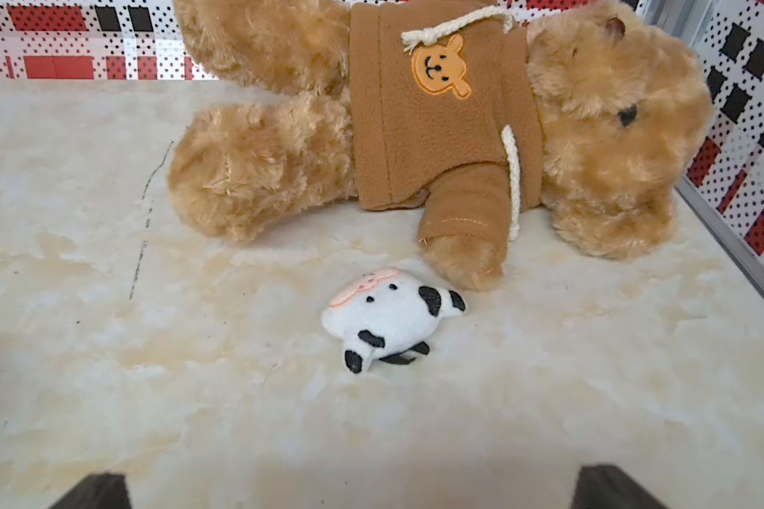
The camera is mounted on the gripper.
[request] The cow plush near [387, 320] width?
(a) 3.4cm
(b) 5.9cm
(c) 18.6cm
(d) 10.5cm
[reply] b
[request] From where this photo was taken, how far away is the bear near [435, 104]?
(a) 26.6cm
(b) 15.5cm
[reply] a
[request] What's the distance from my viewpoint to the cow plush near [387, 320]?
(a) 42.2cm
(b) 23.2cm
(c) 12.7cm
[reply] b
